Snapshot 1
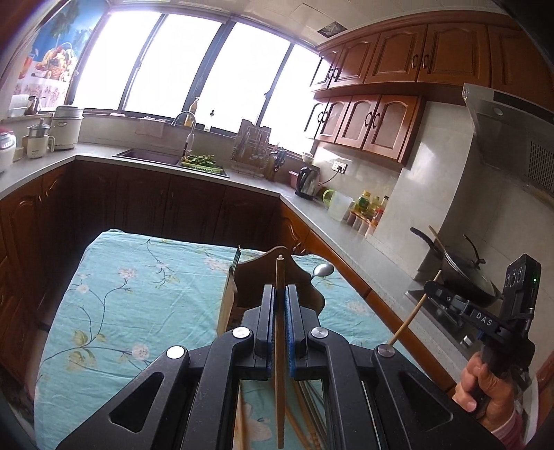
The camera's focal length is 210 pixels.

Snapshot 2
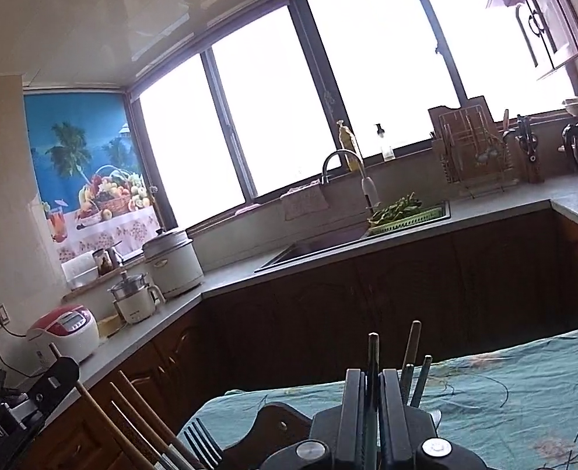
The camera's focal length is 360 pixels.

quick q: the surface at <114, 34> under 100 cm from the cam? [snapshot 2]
no
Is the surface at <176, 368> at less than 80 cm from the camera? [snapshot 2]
no
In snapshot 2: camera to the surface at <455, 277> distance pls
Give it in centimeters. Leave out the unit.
111.2
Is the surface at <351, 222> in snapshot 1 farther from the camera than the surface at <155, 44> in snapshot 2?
no
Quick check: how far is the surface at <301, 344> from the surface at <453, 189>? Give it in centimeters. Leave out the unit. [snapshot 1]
99.5
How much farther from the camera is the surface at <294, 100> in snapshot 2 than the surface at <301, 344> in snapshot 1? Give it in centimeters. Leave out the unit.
190.8
